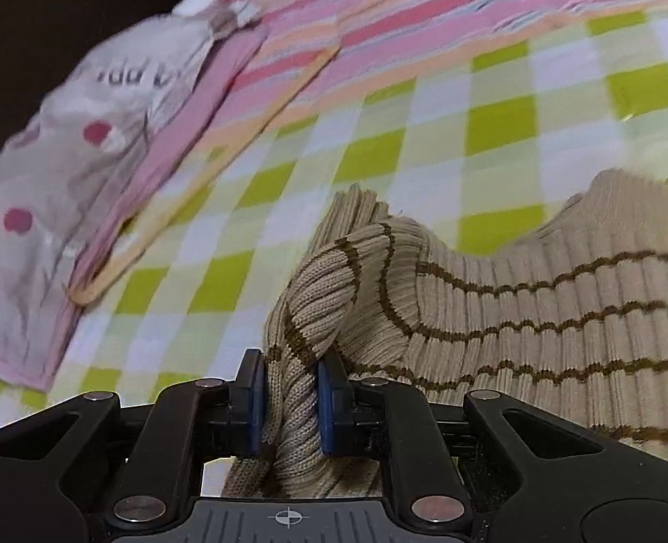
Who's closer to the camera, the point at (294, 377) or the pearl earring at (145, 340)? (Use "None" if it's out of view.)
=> None
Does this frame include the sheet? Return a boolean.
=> true
